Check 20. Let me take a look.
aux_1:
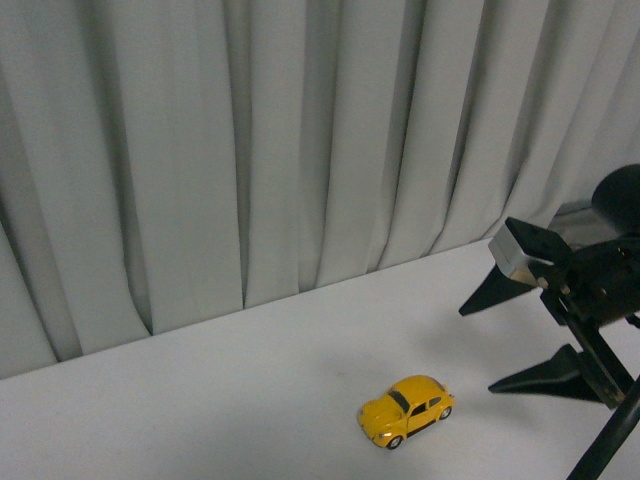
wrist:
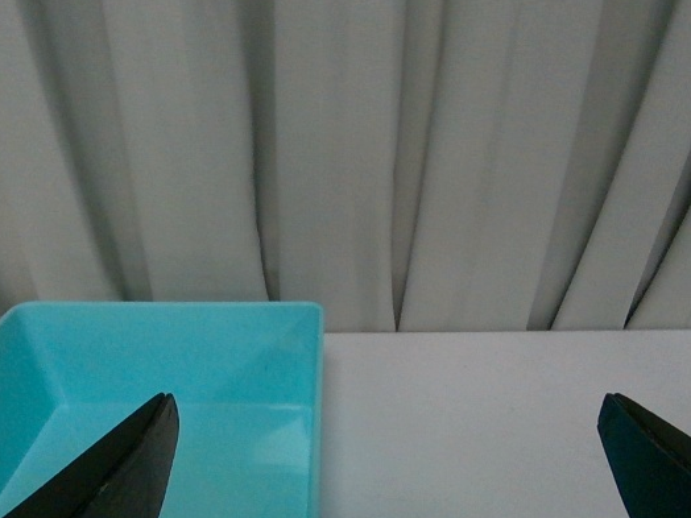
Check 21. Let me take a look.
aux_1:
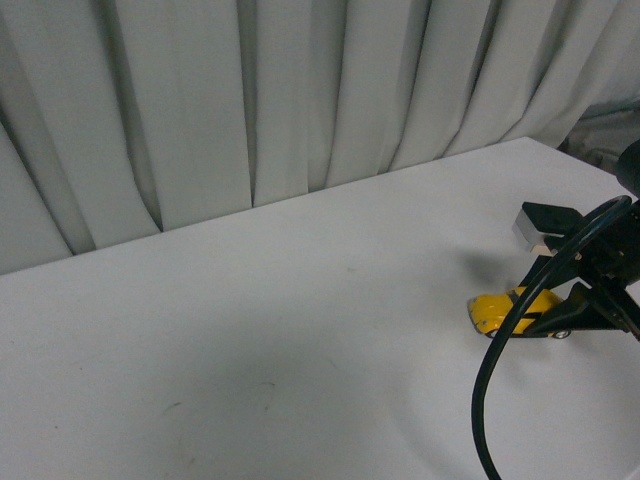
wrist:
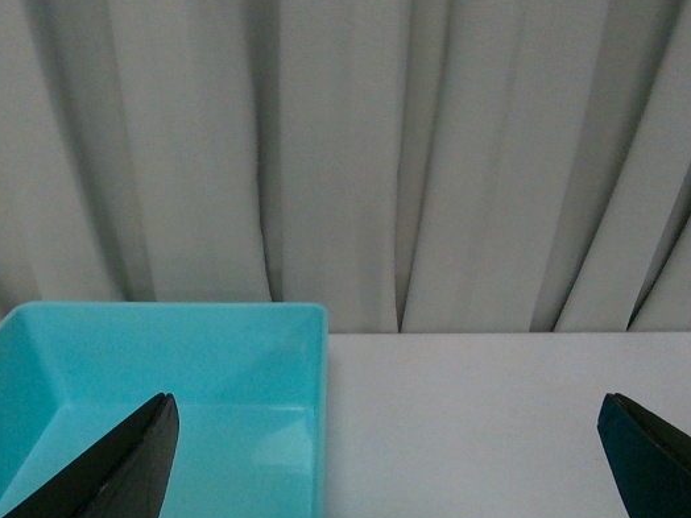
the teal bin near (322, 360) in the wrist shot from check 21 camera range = 13.5 inches
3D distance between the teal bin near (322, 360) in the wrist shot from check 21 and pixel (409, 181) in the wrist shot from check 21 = 7.8 inches
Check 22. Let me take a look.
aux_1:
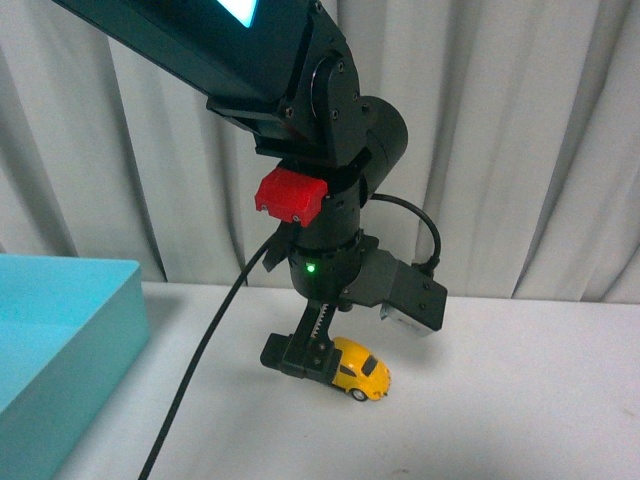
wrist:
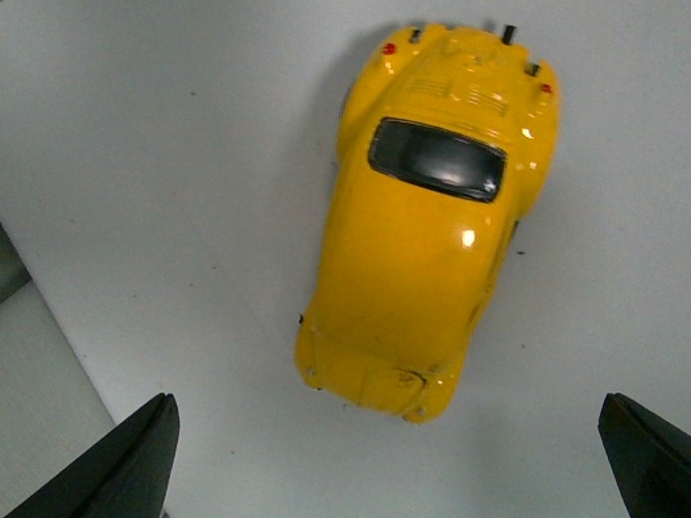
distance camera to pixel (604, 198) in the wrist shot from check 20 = 18.9 inches
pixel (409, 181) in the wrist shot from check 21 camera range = 18.5 inches
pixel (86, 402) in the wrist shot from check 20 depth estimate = 17.2 inches
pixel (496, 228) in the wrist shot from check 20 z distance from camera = 19.0 inches
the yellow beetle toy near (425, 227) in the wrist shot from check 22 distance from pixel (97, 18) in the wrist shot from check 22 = 4.4 inches
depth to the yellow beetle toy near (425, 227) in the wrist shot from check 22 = 4.1 inches
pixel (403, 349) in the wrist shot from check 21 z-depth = 20.8 inches
